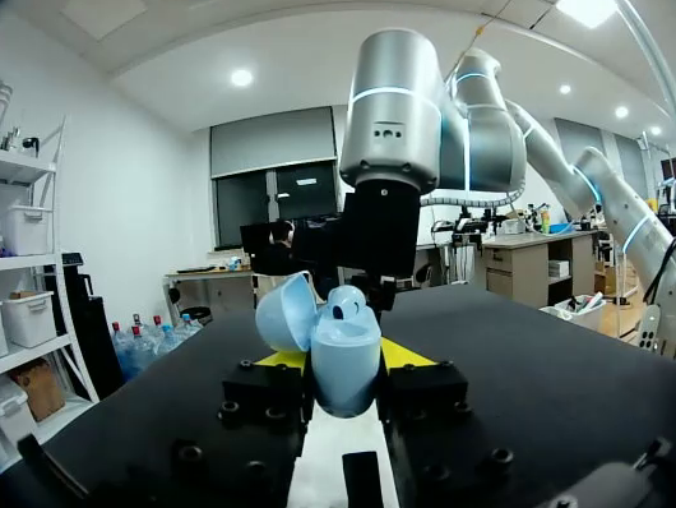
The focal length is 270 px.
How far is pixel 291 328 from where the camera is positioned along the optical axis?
95 mm

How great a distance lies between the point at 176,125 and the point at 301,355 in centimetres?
342.2

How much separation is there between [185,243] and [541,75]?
174.81 inches

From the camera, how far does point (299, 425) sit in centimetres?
6.8

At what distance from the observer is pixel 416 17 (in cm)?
136.5

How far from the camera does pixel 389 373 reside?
85 mm

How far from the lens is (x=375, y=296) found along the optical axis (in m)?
0.21

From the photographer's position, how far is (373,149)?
0.676ft

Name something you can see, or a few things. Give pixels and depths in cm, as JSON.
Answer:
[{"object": "case", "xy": [345, 361], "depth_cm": 8.7}]

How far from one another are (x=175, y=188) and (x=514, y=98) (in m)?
4.21

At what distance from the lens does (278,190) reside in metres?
2.99

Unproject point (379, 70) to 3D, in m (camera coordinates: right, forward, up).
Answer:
(0.039, 0.210, 0.173)

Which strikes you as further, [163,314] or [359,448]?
[163,314]

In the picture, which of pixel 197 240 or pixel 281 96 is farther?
pixel 197 240

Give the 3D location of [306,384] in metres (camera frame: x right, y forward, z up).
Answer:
(-0.011, 0.087, -0.046)

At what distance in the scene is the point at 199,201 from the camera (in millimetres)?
2871

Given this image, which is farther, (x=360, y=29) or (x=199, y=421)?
(x=360, y=29)

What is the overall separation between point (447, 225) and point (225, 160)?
2.58 m
